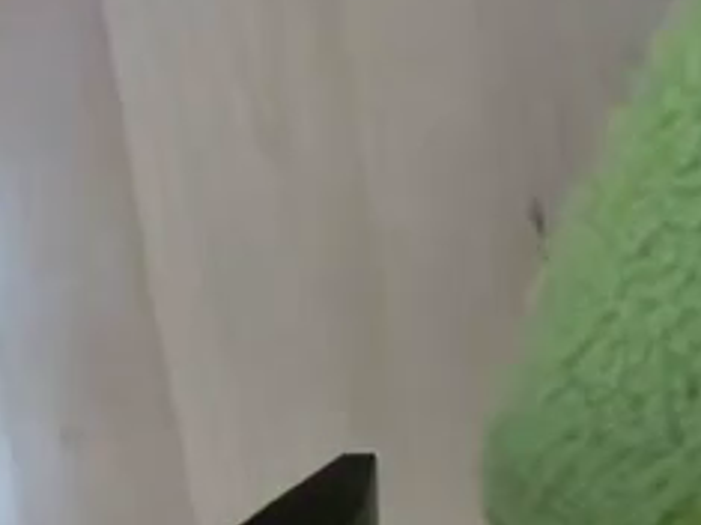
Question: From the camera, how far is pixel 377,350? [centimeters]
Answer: 15cm.

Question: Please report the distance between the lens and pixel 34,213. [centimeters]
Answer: 19cm.

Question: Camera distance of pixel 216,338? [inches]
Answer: 7in.

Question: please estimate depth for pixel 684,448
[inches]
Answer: 3in.

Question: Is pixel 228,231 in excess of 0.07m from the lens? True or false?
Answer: True.

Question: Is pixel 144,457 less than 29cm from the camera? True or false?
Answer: True.

